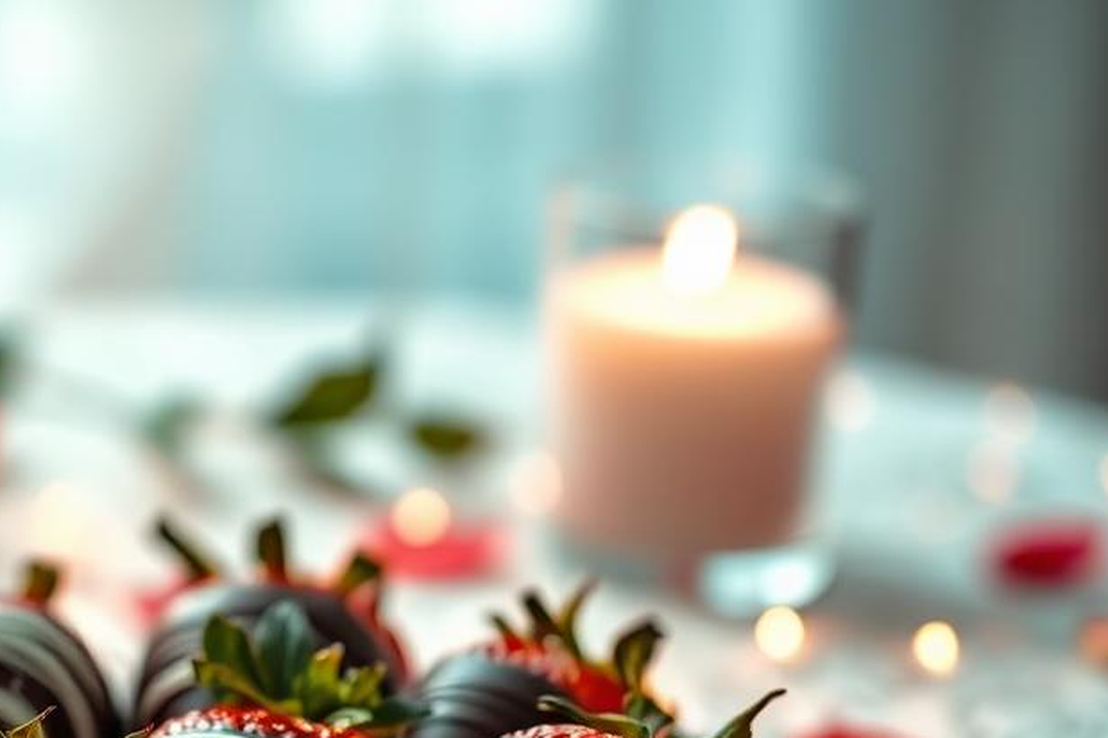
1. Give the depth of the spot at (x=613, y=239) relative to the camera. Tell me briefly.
I'd say 0.777 m.
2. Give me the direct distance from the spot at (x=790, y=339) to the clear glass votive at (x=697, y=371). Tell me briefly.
Just about 0.021 m.
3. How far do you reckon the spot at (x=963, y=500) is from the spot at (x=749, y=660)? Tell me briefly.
~0.131 m
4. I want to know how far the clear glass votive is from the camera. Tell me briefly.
Roughly 0.763 m.
